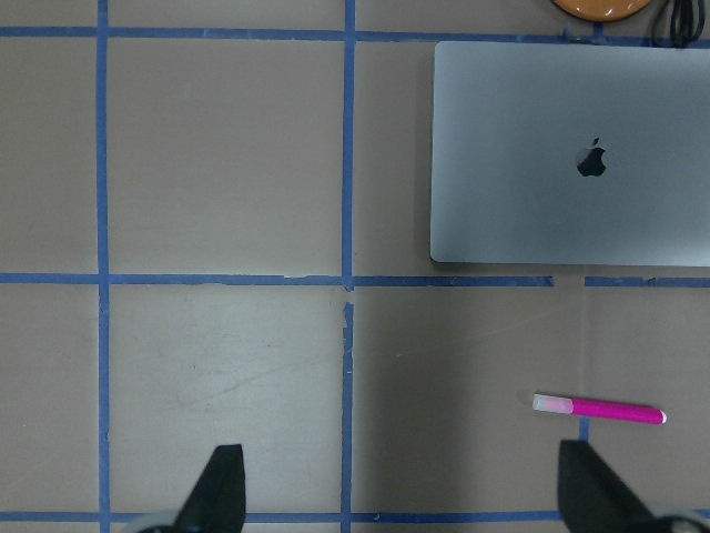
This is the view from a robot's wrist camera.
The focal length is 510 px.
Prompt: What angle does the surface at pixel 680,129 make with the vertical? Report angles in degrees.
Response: 89

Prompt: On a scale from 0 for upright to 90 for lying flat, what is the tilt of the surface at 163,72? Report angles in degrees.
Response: 90

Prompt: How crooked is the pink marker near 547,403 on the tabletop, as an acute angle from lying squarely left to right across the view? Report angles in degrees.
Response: 7

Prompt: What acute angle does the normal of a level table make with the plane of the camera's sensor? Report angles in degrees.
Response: 88

